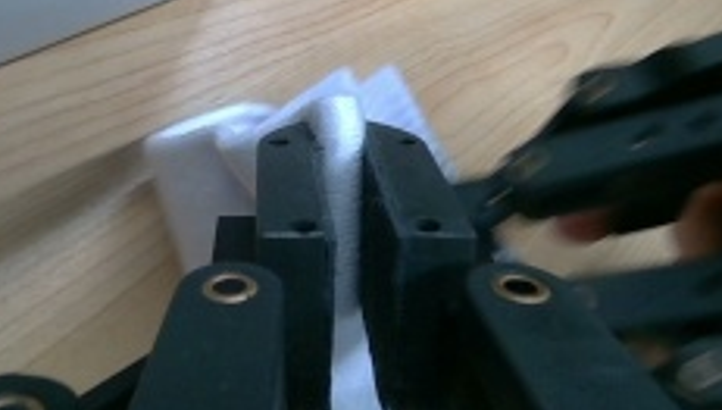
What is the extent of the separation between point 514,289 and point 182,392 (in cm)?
3.7

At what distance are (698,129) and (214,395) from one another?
138mm

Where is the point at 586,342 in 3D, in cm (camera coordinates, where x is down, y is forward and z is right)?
(1.3, 6.8, 2.0)

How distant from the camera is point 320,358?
0.083 meters

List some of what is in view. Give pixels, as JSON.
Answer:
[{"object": "sock", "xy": [210, 176]}]

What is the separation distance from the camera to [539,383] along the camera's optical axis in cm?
6.2

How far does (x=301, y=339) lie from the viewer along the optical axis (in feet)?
0.271

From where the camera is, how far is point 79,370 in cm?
18.3

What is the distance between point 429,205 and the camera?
0.088 m

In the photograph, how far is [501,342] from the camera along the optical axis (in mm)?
67

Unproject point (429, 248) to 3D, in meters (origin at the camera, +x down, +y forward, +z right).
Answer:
(0.005, 0.082, 0.008)

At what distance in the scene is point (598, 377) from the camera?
0.207 ft

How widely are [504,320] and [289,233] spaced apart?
0.085 ft

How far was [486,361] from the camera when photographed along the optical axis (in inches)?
2.73

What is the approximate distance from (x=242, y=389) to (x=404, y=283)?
0.029 m
